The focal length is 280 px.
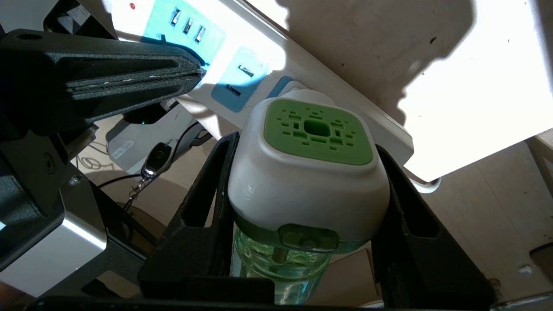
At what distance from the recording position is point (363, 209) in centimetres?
8.2

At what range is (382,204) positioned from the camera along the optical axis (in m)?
0.083

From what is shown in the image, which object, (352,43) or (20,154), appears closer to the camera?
(20,154)

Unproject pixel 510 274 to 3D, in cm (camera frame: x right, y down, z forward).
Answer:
(112.5, 56.8, 132.2)

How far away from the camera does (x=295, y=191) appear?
79mm

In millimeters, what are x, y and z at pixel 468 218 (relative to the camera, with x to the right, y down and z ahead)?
(814, 265, 1171)

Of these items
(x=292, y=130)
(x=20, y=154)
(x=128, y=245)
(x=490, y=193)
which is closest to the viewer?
(x=292, y=130)

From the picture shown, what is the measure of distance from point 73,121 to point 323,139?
127mm

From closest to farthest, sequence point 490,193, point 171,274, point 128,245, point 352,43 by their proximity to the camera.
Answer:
point 171,274, point 352,43, point 128,245, point 490,193

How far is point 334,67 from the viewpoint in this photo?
171 mm

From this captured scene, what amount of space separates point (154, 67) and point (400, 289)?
0.142 meters

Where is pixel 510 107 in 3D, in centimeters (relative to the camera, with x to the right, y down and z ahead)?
(13.9, -2.9, 16.3)

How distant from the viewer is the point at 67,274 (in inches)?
12.91

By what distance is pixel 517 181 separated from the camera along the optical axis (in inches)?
41.23

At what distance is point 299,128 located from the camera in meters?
0.091

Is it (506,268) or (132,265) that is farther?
(506,268)

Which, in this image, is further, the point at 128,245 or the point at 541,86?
the point at 128,245

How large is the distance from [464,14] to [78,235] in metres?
0.384

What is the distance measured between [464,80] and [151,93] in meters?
0.176

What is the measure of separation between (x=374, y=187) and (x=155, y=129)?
820 mm

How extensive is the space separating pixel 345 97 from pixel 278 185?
0.278 ft

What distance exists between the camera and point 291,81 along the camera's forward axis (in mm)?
151

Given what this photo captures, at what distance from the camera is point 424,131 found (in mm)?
182
